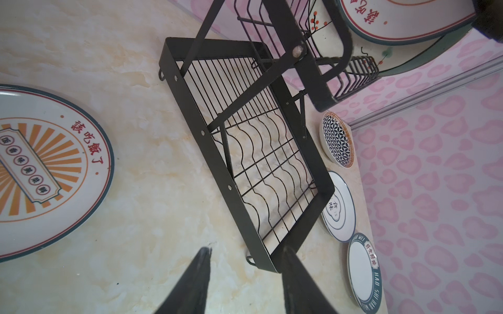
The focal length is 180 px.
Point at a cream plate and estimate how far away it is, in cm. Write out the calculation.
Position in the image: (338, 214)
Edges: (338, 174), (338, 240)
Span in pixels = 240 - 174 = 66 px
Physical span ≈ 19.4 cm
Depth = focal length * physical span / span in pixels = 180 * 19.4 / 66 = 52.9 cm
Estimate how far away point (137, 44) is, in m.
0.324
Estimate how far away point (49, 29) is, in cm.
25.2
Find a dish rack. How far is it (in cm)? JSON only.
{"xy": [245, 159], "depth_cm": 39.5}
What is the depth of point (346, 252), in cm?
53.5
